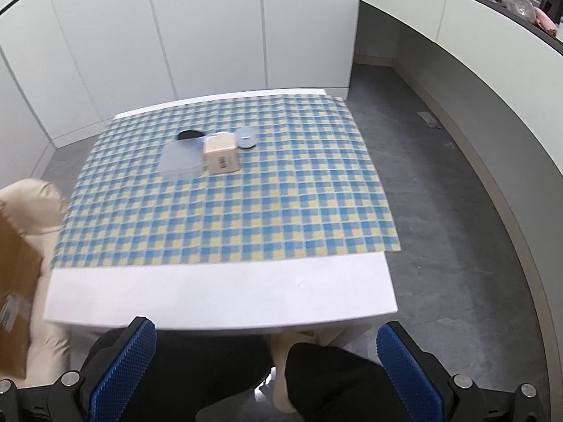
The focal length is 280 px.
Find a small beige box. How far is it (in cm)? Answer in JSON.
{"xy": [219, 146], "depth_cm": 41.3}
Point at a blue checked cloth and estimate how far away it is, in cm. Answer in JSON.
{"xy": [306, 192], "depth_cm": 42.5}
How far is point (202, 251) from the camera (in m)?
0.381
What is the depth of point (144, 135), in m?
0.530
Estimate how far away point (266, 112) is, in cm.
54.0
